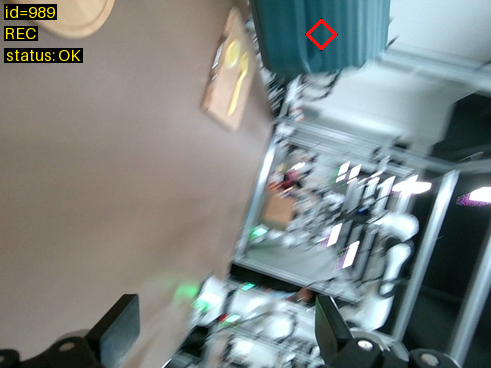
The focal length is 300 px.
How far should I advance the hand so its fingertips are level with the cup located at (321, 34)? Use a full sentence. In the gripper's forward direction, the gap from the tips to the cup located at (321, 34) measures 1.4cm.
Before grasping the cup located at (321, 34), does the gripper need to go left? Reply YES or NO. NO
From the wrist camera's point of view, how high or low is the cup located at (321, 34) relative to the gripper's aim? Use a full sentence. The vertical component of the cup located at (321, 34)'s offset from the gripper axis, in the wrist image, is 14.7cm up.
